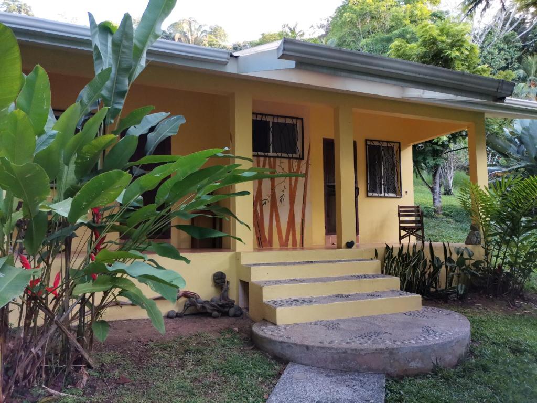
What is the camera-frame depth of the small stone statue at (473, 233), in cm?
665.0
